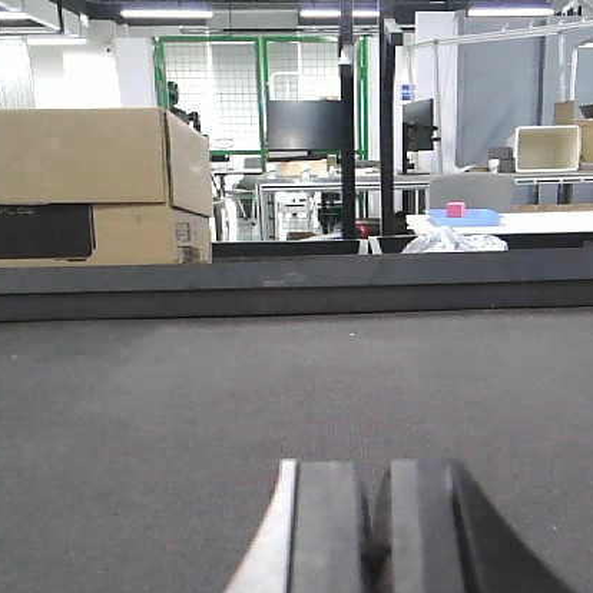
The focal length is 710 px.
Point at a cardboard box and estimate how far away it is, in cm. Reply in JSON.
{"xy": [20, 186], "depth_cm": 99.8}
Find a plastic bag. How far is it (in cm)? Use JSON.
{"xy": [444, 239], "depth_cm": 183.6}
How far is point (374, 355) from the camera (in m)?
0.81
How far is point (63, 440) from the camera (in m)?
0.60
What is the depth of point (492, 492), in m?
0.50
